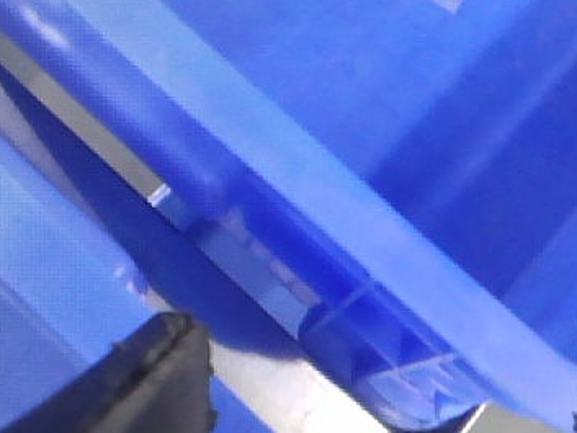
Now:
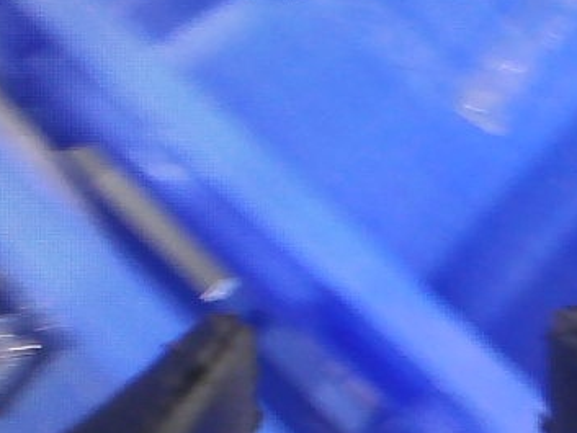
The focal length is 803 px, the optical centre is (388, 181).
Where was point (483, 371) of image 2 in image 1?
[413, 262]
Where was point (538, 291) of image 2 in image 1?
[493, 180]
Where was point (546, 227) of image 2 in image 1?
[504, 113]
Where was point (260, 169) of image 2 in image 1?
[153, 29]
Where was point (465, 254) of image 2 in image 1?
[415, 141]
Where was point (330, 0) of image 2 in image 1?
out of view
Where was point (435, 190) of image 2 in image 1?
[385, 72]
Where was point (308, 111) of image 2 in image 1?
out of view
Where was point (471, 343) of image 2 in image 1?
[400, 231]
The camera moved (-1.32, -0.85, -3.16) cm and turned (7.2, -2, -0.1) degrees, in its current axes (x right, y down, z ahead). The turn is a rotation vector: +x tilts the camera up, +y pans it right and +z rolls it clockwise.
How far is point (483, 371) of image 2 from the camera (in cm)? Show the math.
Match in image 1: (413, 262)
Lens distortion: small
Corrected for the turn = (413, 262) rotated by (-7.2, 2, 0.1) degrees = (442, 366)
Shift in x = 442 - 483 = -41 px
Pixels from centre = 442 - 388 = 54 px
Depth = (focal length · move right - pixels from centre · move ahead) / shift = (803 · (-1.32) - 54 · (-3.16)) / (-41) = (-1059.96 - (-170.64)) / (-41) = -889.32 / (-41) = 21.7 cm
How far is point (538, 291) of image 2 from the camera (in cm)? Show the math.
Match in image 1: (493, 180)
Lens distortion: small
Corrected for the turn = (493, 180) rotated by (-7.2, 2, 0.1) degrees = (523, 282)
Shift in x = 523 - 538 = -15 px
Pixels from centre = 523 - 388 = 135 px
Depth = (focal length · move right - pixels from centre · move ahead) / shift = (803 · (-1.32) - 135 · (-3.16)) / (-15) = (-1059.96 - (-426.6)) / (-15) = -633.36 / (-15) = 42.2 cm
